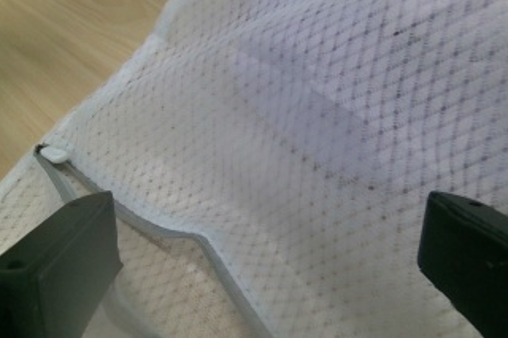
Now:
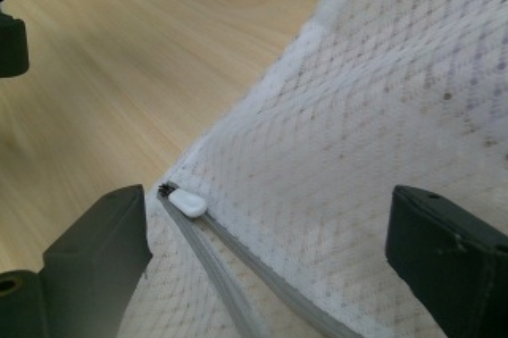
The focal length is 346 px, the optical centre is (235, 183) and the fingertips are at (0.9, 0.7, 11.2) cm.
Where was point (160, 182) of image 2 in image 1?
[36, 143]
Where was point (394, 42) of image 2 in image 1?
[199, 48]
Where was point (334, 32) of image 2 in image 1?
[166, 41]
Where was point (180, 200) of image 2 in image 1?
[48, 153]
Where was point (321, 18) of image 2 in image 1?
[158, 32]
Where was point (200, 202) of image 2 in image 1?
[63, 153]
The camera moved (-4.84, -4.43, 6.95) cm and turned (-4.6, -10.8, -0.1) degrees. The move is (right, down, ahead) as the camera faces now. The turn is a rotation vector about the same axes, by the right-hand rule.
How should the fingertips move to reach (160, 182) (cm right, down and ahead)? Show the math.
Match in image 1: (36, 143)
Lens distortion: small
With the camera's turn undone = (36, 143) rotated by (4.6, 10.8, 0.1) degrees = (113, 119)
Parallax in y = 119 - 182 = -63 px
Pixels from centre = 119 - 183 = -64 px
Depth = (focal length * move down - pixels from centre * move ahead) / parallax = (346 * (-4.43) - (-64) * 6.95) / (-63) = (-1532.78 - (-444.8)) / (-63) = -1087.98 / (-63) = 17.3 cm
Right of the camera = (x - centre x) * depth / focal length = (160 - 235) * 17.3 / 346 = -3.8 cm
Down from the camera = (y - centre y) * depth / focal length = (182 - 183) * 17.3 / 346 = -0.1 cm
From the fingertips = (right, down, depth) - fingertips = (-3.8, -0.1, 17.3) - (0.9, 0.7, 11.2) = (-4.7, -0.8, 6.1) cm
Between the fingers? no
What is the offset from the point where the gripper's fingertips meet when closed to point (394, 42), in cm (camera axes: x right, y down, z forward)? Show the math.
Match in image 1: (199, 48)
Lens distortion: small
With the camera's turn undone = (199, 48) rotated by (4.6, 10.8, 0.1) degrees = (265, 15)
Parallax in x = 265 - 394 = -129 px
Pixels from centre = 265 - 235 = 30 px
Depth = (focal length * move right - pixels from centre * move ahead) / parallax = (346 * (-4.84) - 30 * 6.95) / (-129) = (-1674.64 - 208.5) / (-129) = -1883.14 / (-129) = 14.6 cm
Right of the camera = (x - centre x) * depth / focal length = (394 - 235) * 14.6 / 346 = 6.7 cm
Down from the camera = (y - centre y) * depth / focal length = (42 - 183) * 14.6 / 346 = -5.9 cm
From the fingertips = (right, down, depth) - fingertips = (6.7, -5.9, 14.6) - (0.9, 0.7, 11.2) = (5.8, -6.6, 3.4) cm
Between the fingers? no
